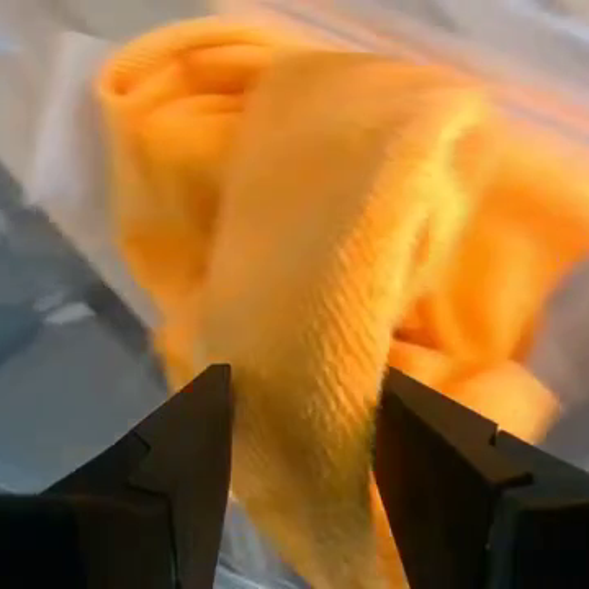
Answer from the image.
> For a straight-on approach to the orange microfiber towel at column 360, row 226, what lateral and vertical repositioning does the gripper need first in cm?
About 1.0cm to the right and 3.3cm up.
